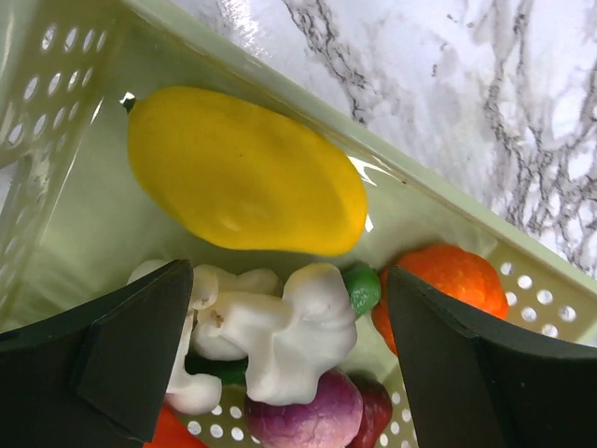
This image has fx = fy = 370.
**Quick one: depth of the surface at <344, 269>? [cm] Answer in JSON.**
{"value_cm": 23.8}

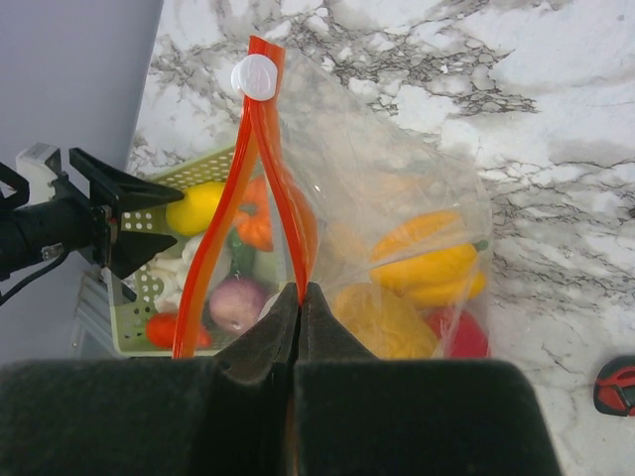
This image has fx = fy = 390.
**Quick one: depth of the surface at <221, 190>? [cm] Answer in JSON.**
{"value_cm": 44.9}

